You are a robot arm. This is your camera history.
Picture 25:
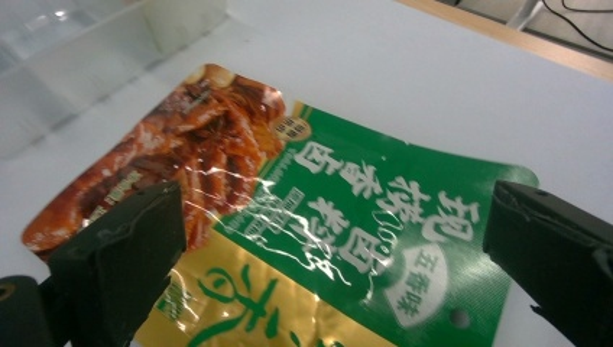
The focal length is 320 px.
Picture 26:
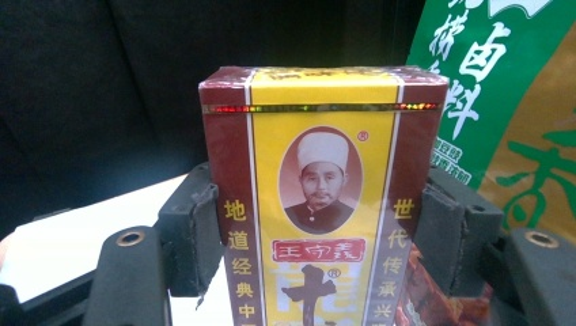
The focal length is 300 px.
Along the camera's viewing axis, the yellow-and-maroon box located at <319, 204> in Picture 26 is 3.4 inches out.
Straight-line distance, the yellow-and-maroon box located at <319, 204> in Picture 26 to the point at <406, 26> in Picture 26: 56.1 inches.
